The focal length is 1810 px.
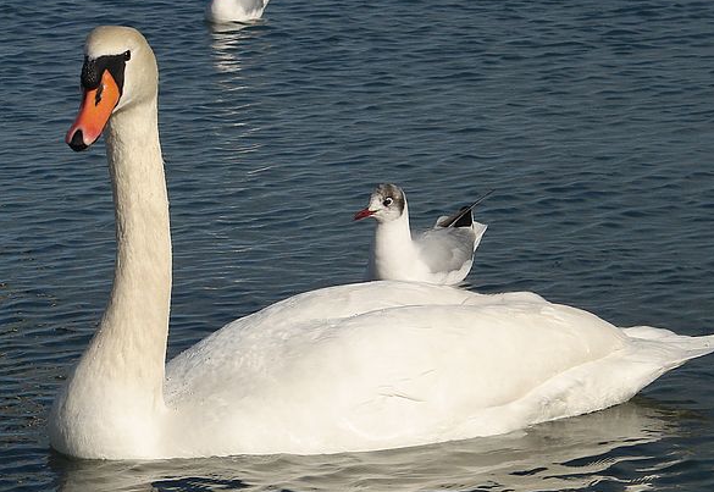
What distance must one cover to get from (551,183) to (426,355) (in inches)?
238

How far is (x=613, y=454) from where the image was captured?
1050 cm

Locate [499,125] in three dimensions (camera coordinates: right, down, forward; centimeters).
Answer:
(142, -120, 1799)

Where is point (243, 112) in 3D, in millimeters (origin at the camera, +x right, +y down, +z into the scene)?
(-1198, -1405, 19177)

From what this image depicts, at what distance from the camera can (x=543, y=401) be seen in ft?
35.4

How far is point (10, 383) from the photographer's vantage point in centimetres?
1203

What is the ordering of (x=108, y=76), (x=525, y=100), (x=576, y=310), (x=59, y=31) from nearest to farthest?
(x=108, y=76) → (x=576, y=310) → (x=525, y=100) → (x=59, y=31)

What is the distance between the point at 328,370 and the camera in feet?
33.4

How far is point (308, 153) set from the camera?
17495 mm

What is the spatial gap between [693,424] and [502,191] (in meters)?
5.45

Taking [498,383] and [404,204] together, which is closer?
[498,383]

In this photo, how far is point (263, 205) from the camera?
15.9 m

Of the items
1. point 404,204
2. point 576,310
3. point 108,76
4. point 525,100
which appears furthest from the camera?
point 525,100

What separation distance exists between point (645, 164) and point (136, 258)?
24.2 feet

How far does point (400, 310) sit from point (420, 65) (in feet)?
32.9

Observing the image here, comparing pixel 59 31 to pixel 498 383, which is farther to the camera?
pixel 59 31

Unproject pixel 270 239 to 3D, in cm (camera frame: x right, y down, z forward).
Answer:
(-71, -5, 1496)

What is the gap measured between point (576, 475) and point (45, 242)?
249 inches

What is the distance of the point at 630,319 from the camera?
12.9m

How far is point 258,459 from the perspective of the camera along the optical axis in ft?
33.7

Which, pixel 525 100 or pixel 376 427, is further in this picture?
pixel 525 100

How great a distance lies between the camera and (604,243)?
14.5m

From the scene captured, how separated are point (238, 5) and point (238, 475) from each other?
13.5 m
